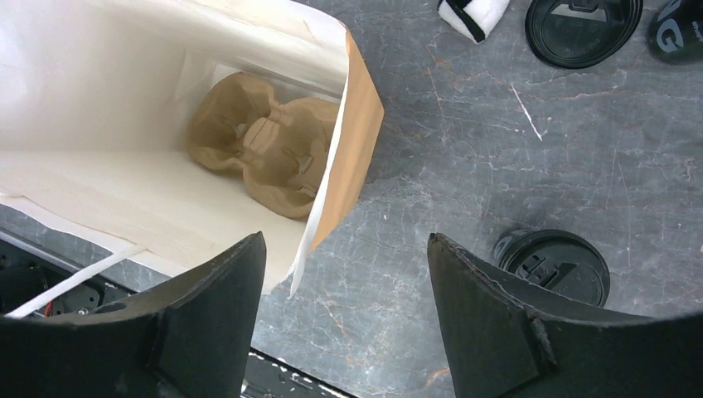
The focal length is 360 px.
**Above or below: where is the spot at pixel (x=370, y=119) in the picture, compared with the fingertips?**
In the picture, the spot at pixel (x=370, y=119) is above the fingertips.

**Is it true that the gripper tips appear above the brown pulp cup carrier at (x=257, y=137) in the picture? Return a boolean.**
False.

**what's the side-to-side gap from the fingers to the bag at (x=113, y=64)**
Around 17.8 centimetres left.

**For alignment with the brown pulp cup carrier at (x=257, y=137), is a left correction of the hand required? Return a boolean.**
true

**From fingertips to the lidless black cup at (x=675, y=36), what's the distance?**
36.6 centimetres.

